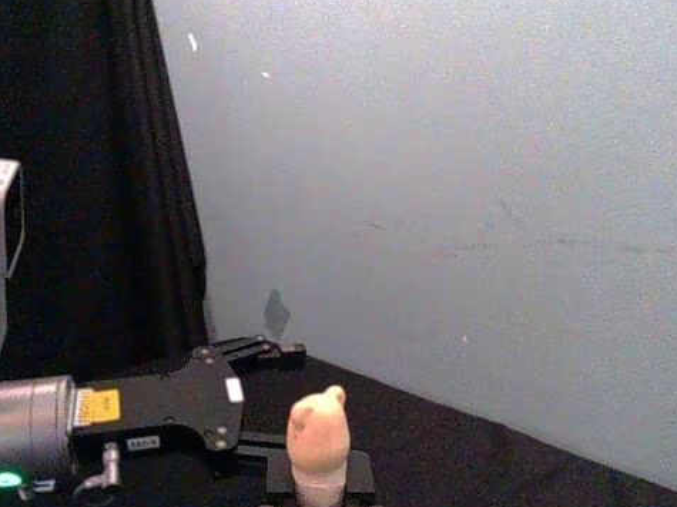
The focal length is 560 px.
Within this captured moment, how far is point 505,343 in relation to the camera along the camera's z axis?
51.8 cm

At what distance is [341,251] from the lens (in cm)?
67.0

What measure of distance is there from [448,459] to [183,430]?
0.26m

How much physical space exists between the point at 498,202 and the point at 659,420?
208mm

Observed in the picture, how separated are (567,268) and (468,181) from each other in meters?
0.12

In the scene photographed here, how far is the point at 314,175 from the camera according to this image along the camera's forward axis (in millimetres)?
684

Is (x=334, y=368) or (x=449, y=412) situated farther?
(x=334, y=368)

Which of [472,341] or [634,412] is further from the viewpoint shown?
[472,341]

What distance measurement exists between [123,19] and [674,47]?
2.547 ft

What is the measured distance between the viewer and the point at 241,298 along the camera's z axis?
88.3 cm

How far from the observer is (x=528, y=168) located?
1.550 feet

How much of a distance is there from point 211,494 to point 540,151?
39.3 cm

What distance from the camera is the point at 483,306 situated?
0.53 meters

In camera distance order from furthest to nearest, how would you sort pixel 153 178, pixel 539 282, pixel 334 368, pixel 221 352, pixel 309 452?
1. pixel 153 178
2. pixel 334 368
3. pixel 539 282
4. pixel 221 352
5. pixel 309 452

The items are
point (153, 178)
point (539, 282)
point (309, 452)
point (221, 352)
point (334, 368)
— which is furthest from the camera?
point (153, 178)

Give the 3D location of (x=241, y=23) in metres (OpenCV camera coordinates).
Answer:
(-0.126, -0.298, 0.737)

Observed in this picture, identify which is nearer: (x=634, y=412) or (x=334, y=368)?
(x=634, y=412)

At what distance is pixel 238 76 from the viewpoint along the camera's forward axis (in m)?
0.76

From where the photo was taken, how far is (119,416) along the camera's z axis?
30.0cm

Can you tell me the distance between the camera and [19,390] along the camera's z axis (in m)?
0.29

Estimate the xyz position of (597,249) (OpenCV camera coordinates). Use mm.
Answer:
(195, -2, 440)

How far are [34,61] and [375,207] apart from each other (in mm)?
587

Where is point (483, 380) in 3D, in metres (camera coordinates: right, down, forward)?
(0.139, 0.123, 0.544)
